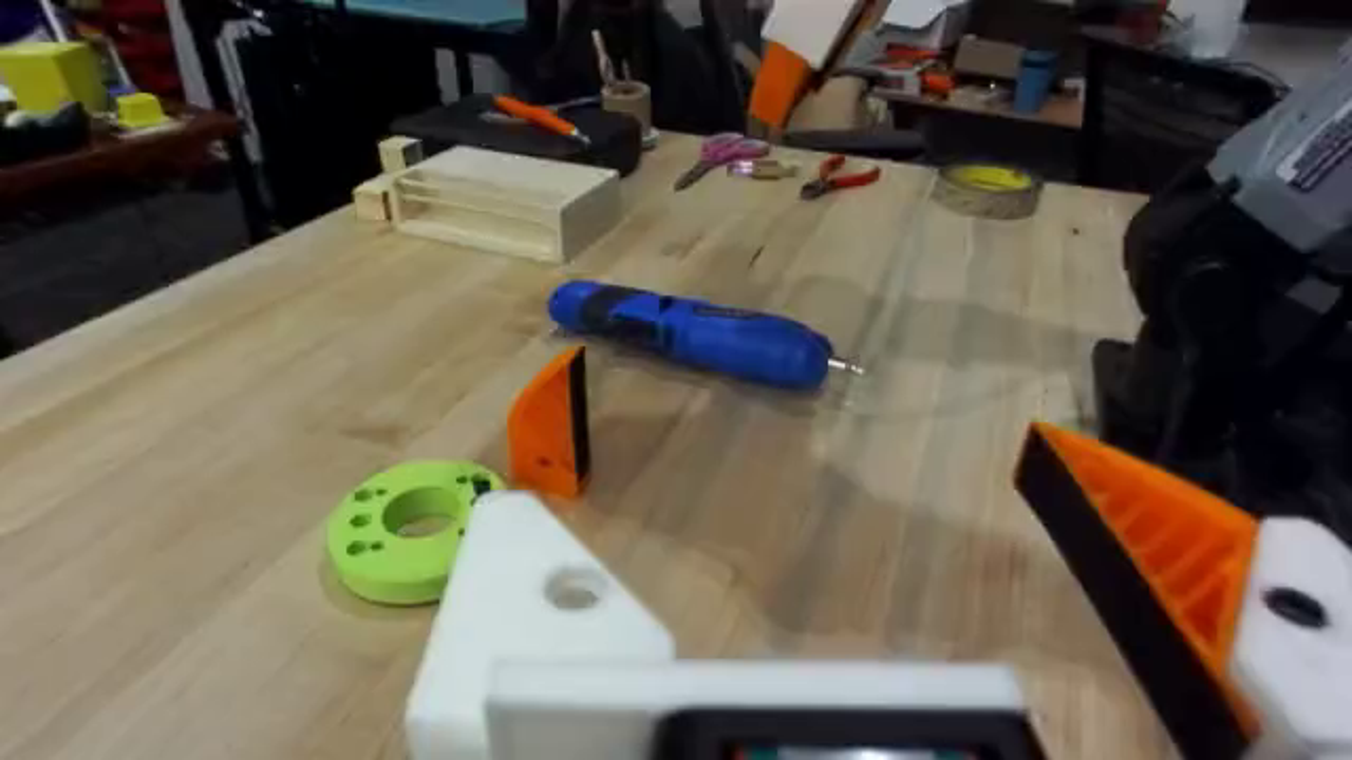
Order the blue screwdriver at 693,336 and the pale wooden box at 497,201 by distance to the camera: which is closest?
The blue screwdriver.
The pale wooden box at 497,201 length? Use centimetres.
Around 21.2 centimetres.
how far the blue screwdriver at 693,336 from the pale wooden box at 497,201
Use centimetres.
Around 27.6 centimetres.
